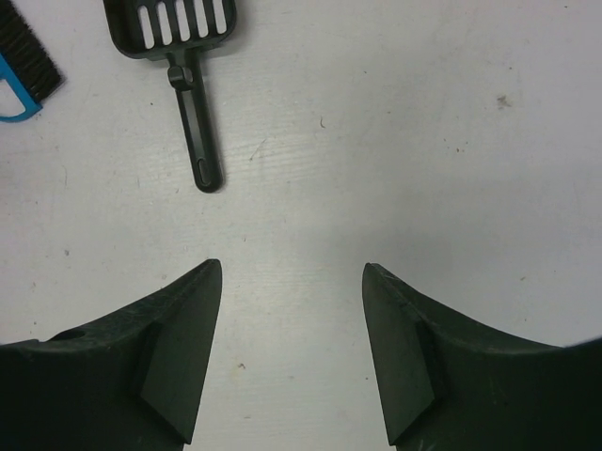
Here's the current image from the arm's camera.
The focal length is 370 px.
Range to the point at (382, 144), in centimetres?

30.2cm from the camera.

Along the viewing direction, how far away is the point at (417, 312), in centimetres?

Maybe 9.4cm.

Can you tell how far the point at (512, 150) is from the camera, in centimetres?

The point at (512, 150) sits about 29.4cm away.

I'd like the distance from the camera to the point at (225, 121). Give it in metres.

Approximately 0.310m.

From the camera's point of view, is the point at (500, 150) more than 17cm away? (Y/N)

Y

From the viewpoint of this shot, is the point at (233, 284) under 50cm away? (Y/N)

Y

